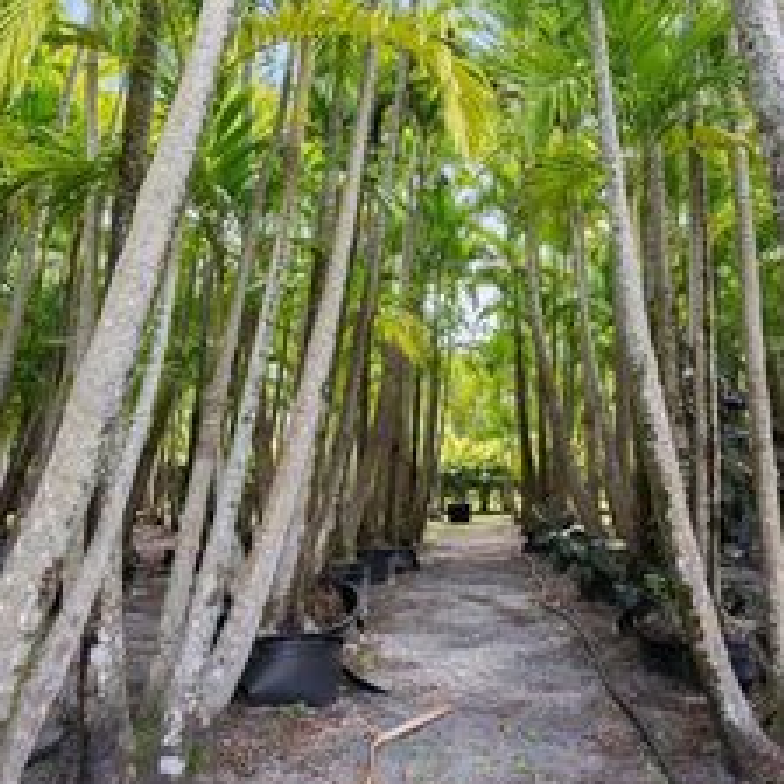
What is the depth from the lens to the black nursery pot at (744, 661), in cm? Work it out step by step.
Opposite edges: (729, 637), (747, 691)
Physical size across the view: about 32.5 cm
Apparent size = sqrt((747 - 729)^2 + (691 - 637)^2) = 57 px
Focal length: about 850 px
Depth = focal length * physical size / apparent size = 850 * 32.5 / 57 = 484.6 cm
